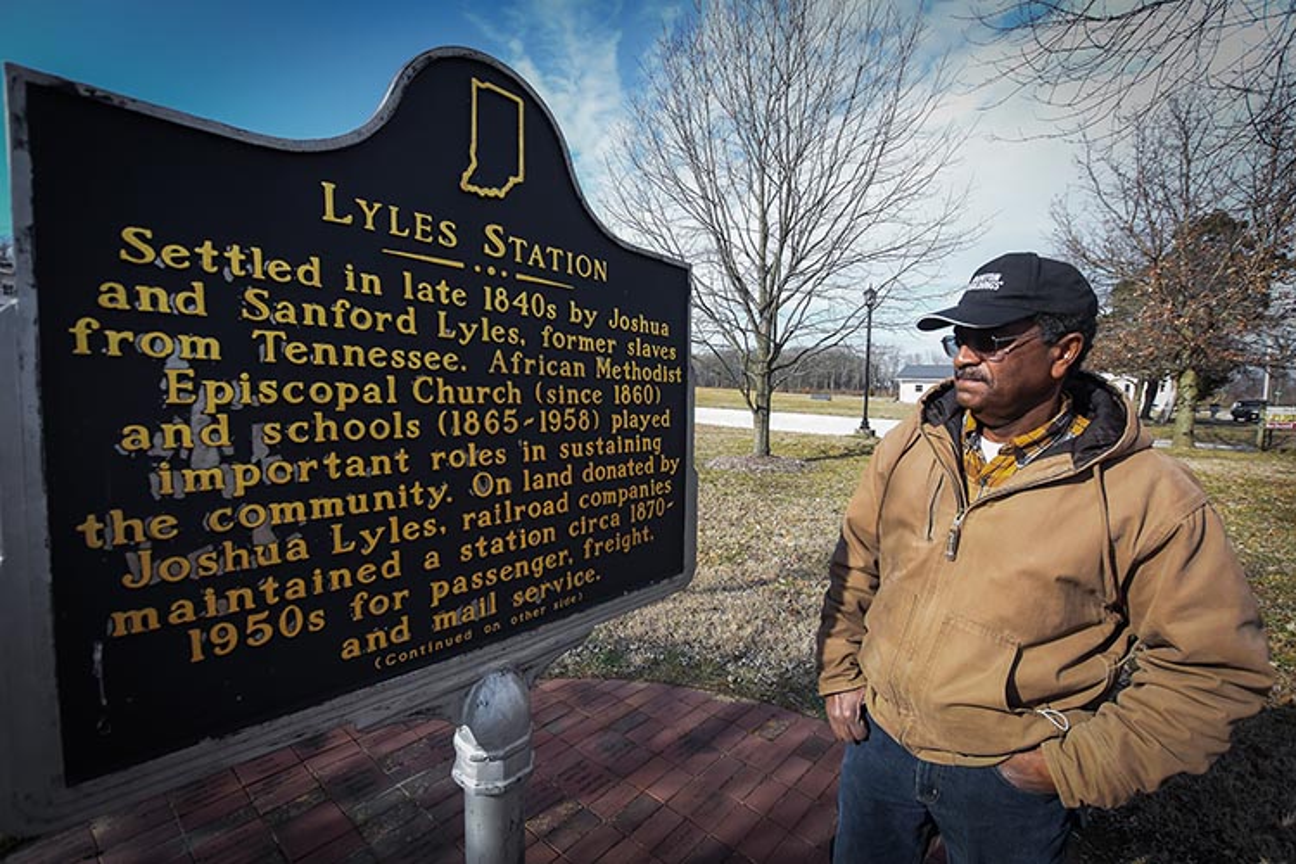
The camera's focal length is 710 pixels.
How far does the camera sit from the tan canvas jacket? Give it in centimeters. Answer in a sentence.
It's about 94.7 centimetres away.
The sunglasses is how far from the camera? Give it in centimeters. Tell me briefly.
103.5 centimetres from the camera.
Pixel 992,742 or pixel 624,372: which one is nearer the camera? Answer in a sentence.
Pretty sure it's pixel 992,742.
